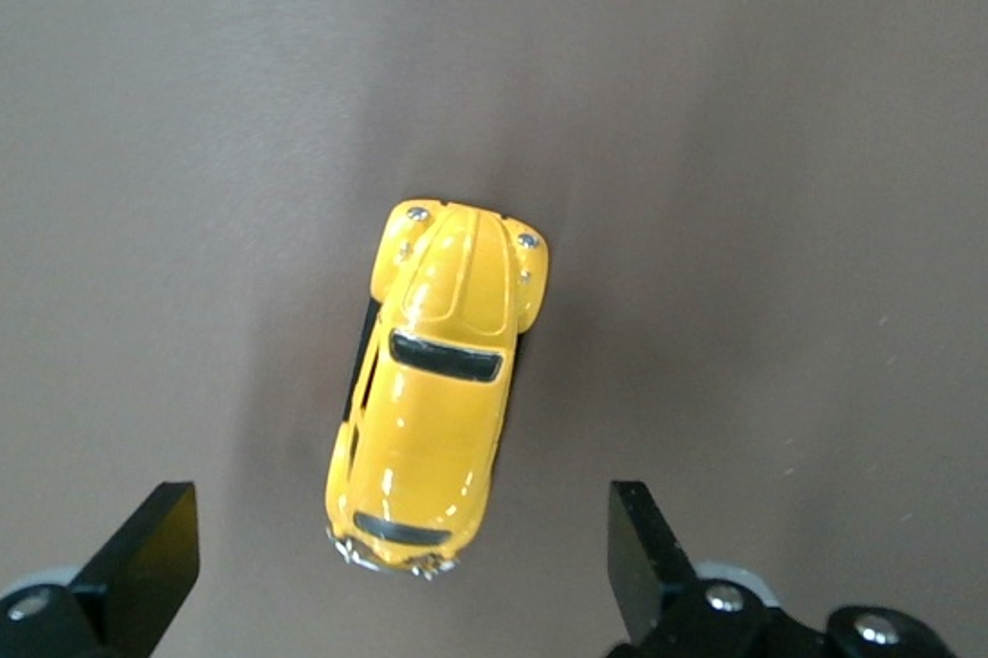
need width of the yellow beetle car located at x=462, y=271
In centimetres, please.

Close to 4.1 centimetres.

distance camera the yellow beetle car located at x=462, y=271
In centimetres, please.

The yellow beetle car located at x=462, y=271 sits about 18.5 centimetres away.

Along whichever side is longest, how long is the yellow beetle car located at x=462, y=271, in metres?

Roughly 0.110 metres at its longest.

